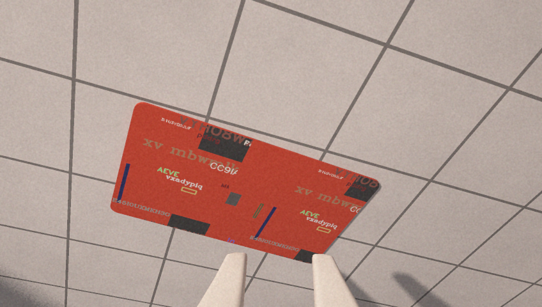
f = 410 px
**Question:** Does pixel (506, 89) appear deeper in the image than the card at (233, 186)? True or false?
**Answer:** false

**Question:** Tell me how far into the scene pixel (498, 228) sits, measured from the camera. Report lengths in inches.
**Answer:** about 6.3in

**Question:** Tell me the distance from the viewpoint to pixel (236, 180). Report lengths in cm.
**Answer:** about 14.4cm

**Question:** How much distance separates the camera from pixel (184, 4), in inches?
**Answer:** about 4.1in

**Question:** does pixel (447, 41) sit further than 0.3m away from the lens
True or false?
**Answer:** false

